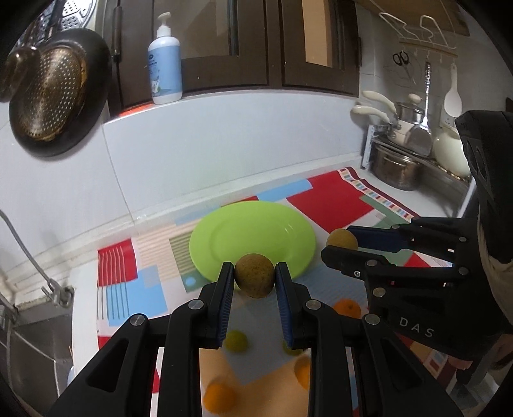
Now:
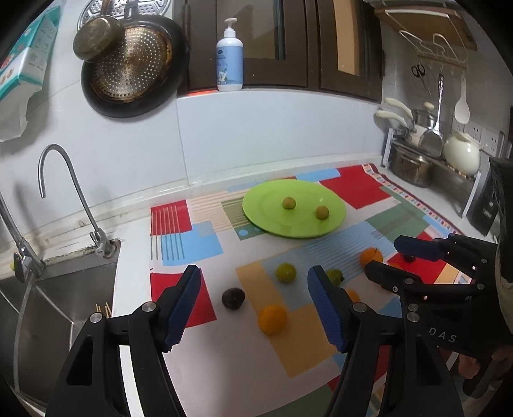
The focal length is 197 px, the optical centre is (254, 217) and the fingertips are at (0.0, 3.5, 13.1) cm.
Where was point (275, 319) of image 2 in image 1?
[221, 401]
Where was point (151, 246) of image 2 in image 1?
[97, 301]
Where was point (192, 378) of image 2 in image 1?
out of view
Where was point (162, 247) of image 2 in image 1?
[108, 302]
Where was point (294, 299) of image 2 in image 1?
[247, 371]
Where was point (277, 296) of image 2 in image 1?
[226, 368]
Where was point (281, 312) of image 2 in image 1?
[228, 392]
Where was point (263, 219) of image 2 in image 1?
[213, 262]
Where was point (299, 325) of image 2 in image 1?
[252, 401]
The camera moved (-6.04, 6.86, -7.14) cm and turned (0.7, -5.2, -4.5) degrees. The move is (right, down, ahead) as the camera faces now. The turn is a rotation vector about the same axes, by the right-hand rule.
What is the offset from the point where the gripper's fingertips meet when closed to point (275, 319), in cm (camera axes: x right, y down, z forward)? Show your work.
Same point in image 1: (221, 401)
Lens distortion: too large to triangulate
Depth ≈ 20.0 cm
Right of the camera ≈ 2.4 cm
Down from the camera ≈ 11.5 cm
From the fingertips = (right, down, depth) − fingertips = (2.4, 11.5, 20.0) − (0.0, 3.5, 13.1) = (2.4, 8.0, 6.9) cm
If I closed now, would that point be between the fingertips? no
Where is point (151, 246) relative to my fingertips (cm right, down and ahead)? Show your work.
Same point in image 1: (97, 301)
Lens distortion: too large to triangulate
Depth ≈ 31.5 cm
Right of the camera ≈ -18.4 cm
Down from the camera ≈ 5.1 cm
From the fingertips = (right, down, depth) − fingertips = (-18.4, 5.1, 31.5) − (0.0, 3.5, 13.1) = (-18.4, 1.6, 18.4) cm
If I closed now, would that point be between the fingertips? no
